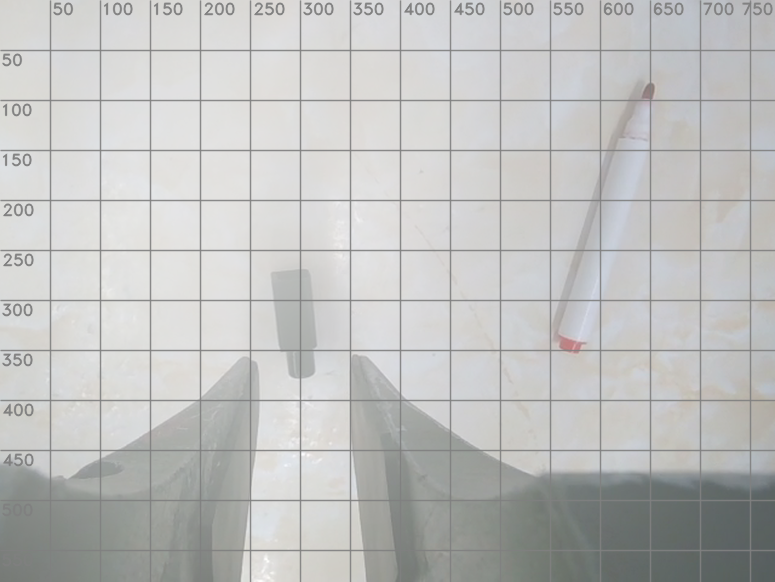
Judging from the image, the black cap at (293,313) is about 34 mm long.
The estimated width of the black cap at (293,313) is 12 mm.
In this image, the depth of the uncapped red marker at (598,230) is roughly 170 mm.
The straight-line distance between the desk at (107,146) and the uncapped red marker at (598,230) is 155 mm.
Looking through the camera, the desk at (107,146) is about 151 mm away.
